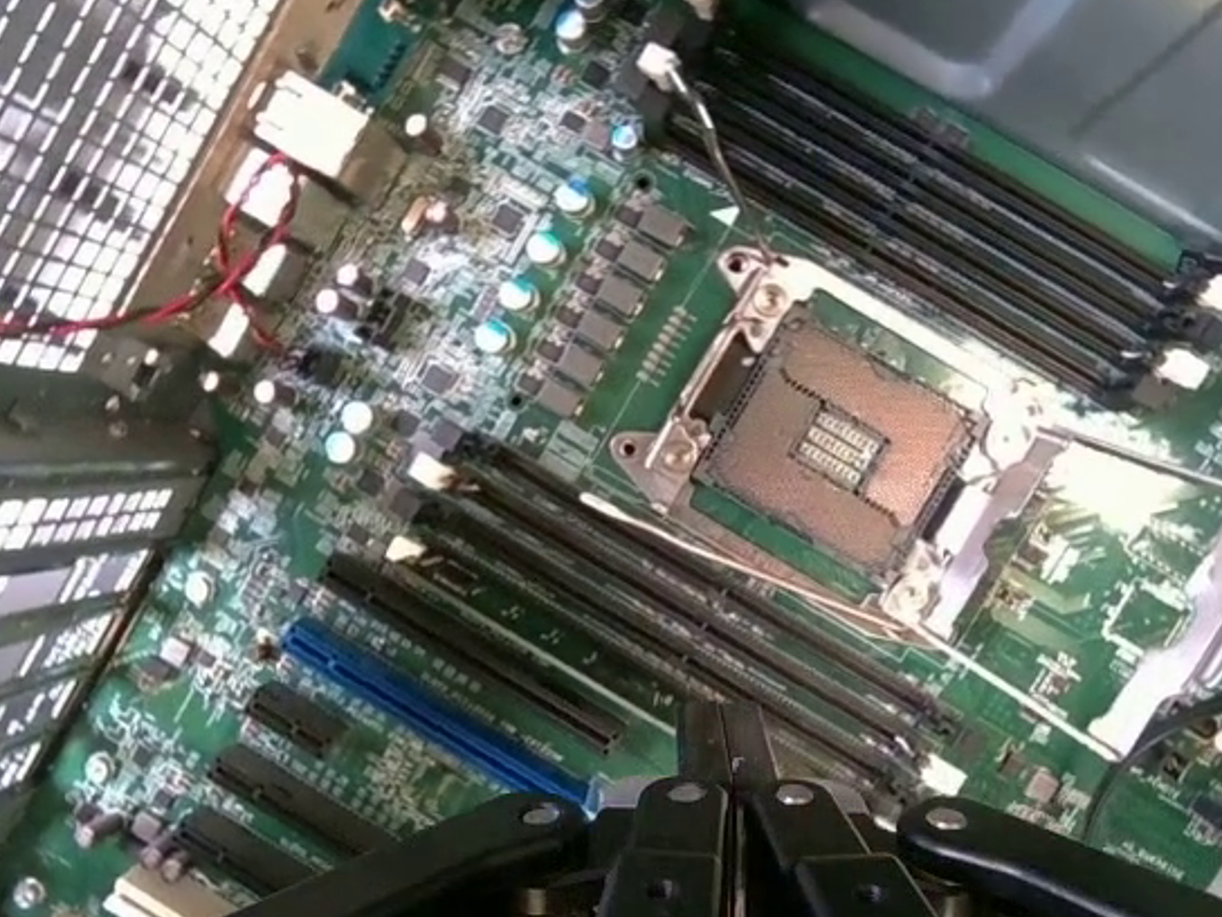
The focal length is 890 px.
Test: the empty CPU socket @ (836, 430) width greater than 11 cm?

no

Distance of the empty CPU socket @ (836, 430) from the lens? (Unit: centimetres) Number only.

23.2

